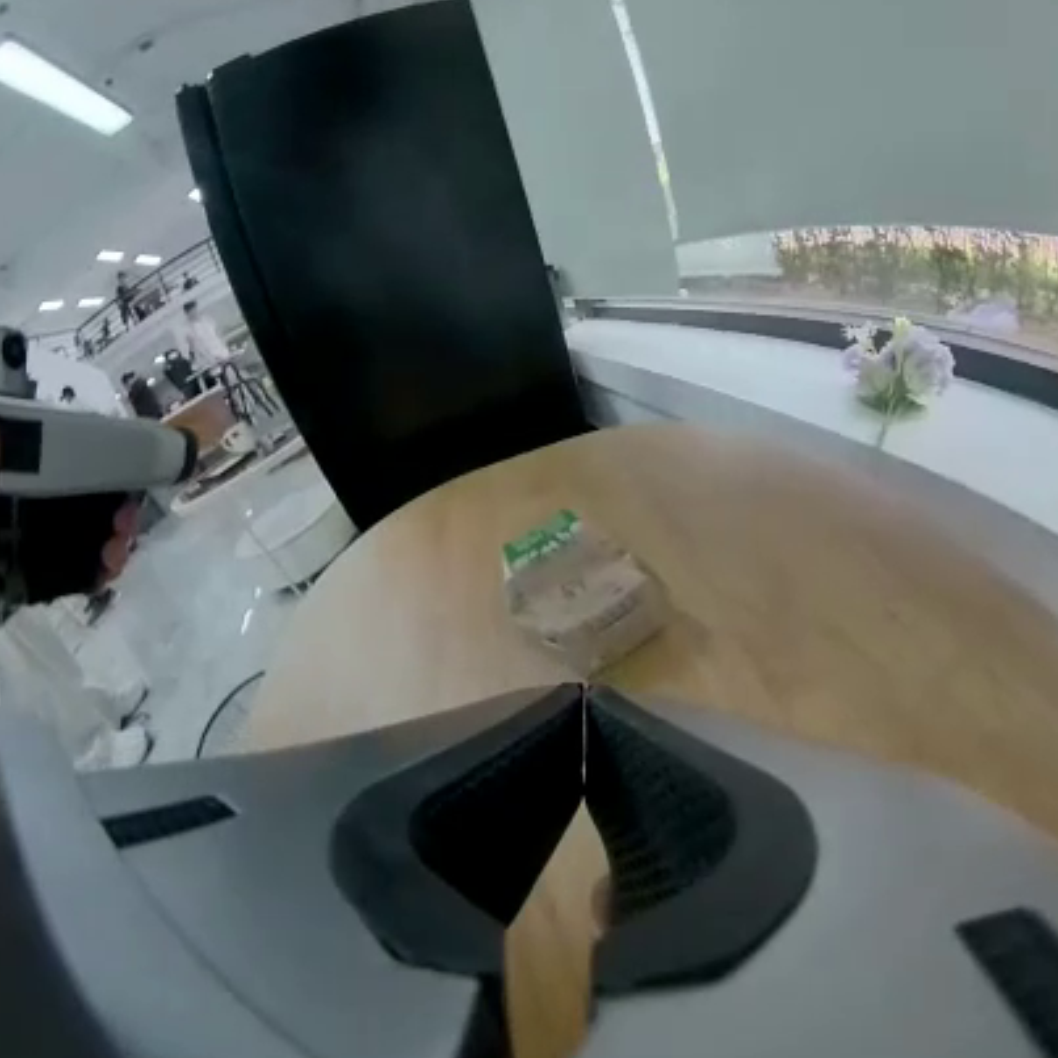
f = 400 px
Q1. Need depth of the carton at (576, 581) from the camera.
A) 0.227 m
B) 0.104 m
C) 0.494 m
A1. A

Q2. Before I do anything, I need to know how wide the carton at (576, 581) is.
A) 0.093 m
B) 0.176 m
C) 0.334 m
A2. A

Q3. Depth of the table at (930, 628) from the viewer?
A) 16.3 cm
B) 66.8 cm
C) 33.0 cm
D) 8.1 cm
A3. A

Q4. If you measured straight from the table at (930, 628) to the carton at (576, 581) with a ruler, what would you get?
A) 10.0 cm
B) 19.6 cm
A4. B

